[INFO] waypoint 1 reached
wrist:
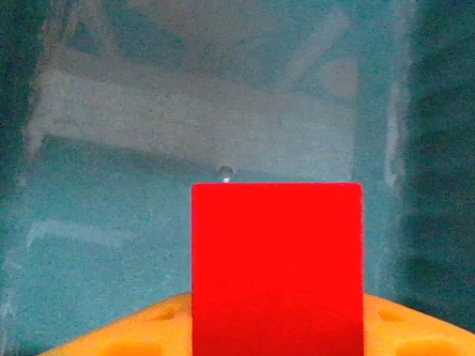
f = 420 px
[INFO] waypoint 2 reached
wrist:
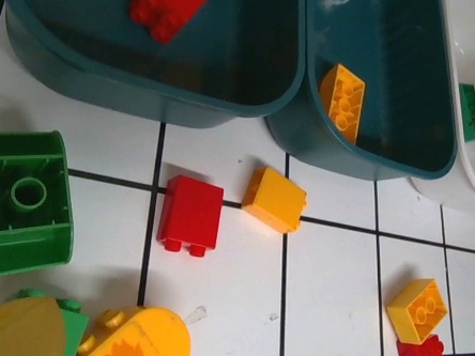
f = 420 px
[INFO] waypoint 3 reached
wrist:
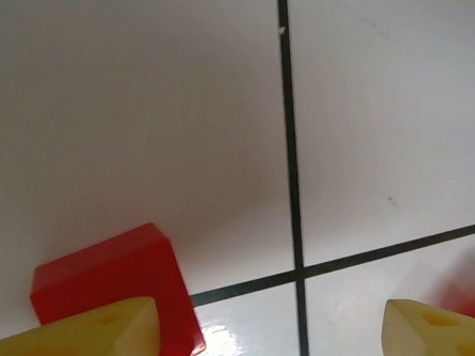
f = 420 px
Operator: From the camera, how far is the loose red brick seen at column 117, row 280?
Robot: Around 0.099 metres.
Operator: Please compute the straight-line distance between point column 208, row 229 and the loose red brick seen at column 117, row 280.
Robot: Straight line: 0.034 metres.
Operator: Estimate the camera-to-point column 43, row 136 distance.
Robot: Estimated at 0.107 metres.
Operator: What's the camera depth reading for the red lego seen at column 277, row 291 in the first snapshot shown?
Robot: That's 0.068 metres.
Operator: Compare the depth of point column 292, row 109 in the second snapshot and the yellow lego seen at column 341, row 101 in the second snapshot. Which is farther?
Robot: I'd go with the yellow lego seen at column 341, row 101 in the second snapshot.
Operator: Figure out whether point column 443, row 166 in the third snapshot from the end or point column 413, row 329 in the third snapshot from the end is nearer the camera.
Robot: Point column 413, row 329 in the third snapshot from the end is closest.
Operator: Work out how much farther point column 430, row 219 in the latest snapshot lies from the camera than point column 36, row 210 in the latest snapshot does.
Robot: Looks like 0.051 metres.
